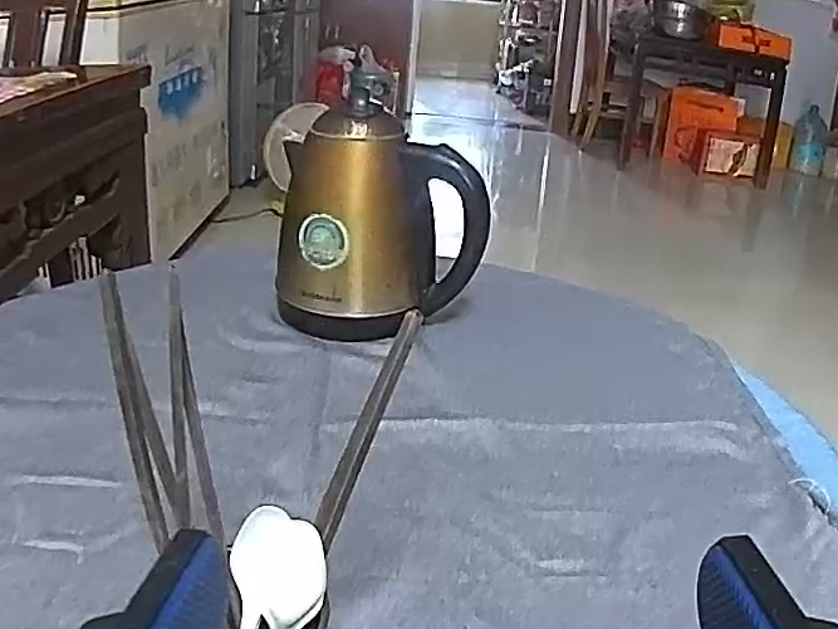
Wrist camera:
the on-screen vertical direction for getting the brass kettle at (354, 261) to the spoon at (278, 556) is down
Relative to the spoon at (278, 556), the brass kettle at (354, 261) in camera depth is farther.
